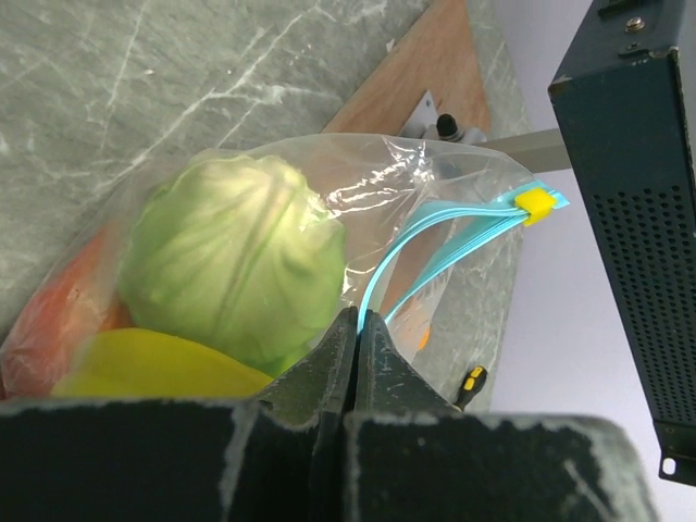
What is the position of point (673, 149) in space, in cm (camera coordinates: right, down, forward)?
(12.2, -4.2, 16.5)

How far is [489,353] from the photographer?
854 mm

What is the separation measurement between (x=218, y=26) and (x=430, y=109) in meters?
0.292

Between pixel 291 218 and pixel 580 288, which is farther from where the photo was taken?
pixel 580 288

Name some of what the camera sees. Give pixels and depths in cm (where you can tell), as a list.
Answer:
- zip-top bag (381, 174)
- green cabbage ball (234, 261): 21.3 cm

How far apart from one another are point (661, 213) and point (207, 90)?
0.929ft

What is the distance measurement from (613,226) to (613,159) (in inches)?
1.44

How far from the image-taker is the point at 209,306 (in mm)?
208

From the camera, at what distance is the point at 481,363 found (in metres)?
0.819

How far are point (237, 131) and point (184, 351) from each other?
0.203m

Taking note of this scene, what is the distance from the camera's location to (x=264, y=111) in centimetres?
36.9

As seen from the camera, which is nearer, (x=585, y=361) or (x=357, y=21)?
(x=357, y=21)

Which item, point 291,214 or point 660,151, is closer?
point 660,151

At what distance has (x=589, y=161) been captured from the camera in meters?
0.187

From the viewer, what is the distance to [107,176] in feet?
0.911

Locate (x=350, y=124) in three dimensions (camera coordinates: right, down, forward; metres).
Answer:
(0.003, -0.126, 0.436)

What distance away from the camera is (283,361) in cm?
21.2

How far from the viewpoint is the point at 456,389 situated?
28.74 inches
